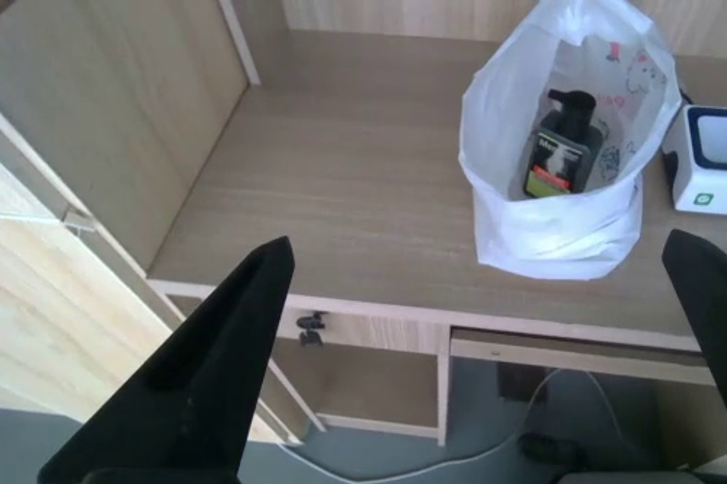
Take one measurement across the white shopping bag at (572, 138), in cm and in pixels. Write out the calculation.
True size ~ 19.4 cm
Edges: (463, 103), (649, 163)
Apparent size = sqrt((649 - 463)**2 + (163 - 103)**2) = 195 px
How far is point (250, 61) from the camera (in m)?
0.65
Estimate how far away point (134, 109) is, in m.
0.46
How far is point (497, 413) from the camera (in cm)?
111.4
